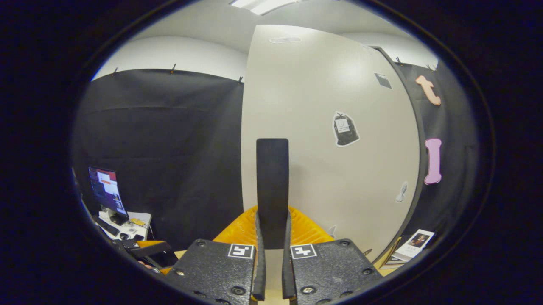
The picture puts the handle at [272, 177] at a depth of 12.4 centimetres.
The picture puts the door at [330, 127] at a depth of 18.2 centimetres.
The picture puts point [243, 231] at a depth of 8.7 centimetres.
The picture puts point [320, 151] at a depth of 18.6 centimetres.
